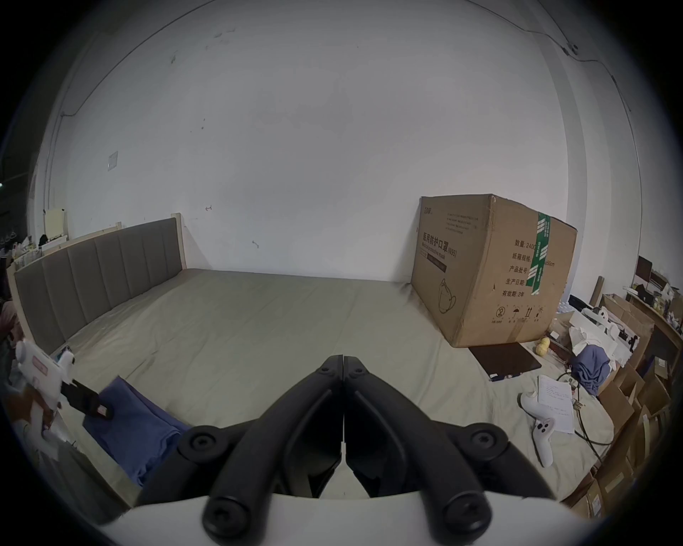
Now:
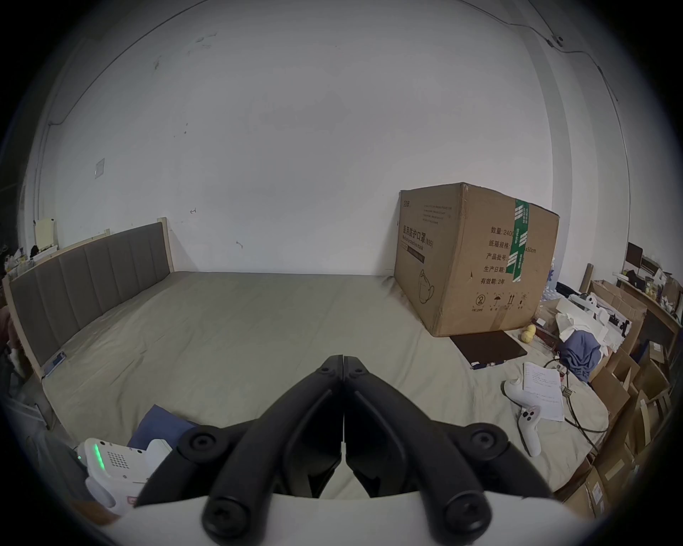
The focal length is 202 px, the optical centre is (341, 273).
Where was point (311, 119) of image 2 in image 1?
[333, 121]
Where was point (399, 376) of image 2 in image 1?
[421, 387]
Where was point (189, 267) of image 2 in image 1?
[202, 265]
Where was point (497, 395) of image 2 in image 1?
[514, 408]
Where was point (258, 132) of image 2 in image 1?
[278, 131]
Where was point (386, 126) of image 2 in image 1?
[408, 131]
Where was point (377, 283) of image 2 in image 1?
[395, 290]
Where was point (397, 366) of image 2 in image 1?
[419, 377]
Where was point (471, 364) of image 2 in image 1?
[489, 376]
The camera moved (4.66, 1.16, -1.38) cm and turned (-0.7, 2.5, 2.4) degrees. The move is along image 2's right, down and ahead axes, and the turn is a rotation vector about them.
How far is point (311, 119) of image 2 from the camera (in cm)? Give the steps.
Same point in image 1: (333, 121)
Lens distortion: too large to triangulate
Estimated depth: about 88.8 cm
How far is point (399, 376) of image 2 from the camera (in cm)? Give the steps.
Same point in image 1: (421, 387)
Lens distortion: too large to triangulate
Estimated depth: about 45.6 cm
